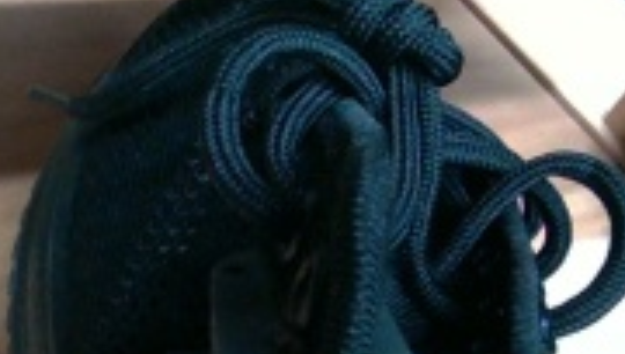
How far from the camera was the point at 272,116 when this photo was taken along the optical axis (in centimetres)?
10.7

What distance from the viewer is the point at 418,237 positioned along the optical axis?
11.0cm

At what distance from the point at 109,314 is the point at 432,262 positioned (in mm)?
51

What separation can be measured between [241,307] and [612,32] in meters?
0.438

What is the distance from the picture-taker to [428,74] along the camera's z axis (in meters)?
0.123

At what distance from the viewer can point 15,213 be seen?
0.230 meters

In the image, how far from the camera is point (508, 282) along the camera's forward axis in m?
0.108

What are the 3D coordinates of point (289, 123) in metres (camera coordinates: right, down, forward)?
(-0.003, -0.007, 0.104)

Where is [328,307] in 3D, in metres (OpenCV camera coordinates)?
(0.001, 0.014, 0.082)

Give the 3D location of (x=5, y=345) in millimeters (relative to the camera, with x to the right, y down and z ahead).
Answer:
(-85, 46, 196)

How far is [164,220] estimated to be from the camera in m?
0.114

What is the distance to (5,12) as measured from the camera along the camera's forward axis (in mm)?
297

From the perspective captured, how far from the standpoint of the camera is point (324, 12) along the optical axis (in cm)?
12.5

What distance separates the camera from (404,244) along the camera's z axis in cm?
11.0

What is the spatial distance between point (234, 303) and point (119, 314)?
0.031m
